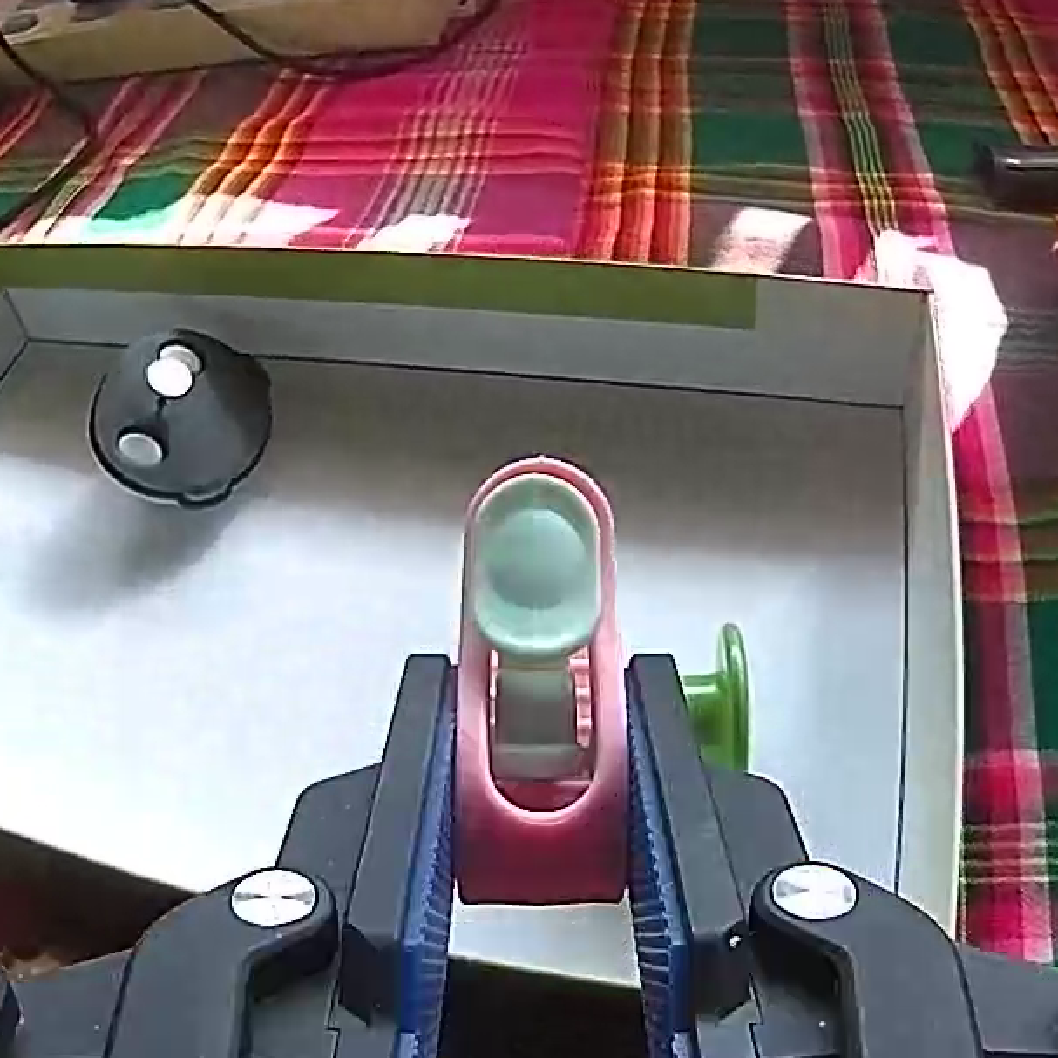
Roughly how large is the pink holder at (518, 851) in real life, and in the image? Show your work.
Physical span ≈ 5.0 cm
Edges: (541, 457), (541, 903)
Span in pixels = 903 - 457 = 446 px
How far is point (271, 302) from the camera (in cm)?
25.4
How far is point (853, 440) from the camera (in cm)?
23.1
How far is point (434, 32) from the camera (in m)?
0.402
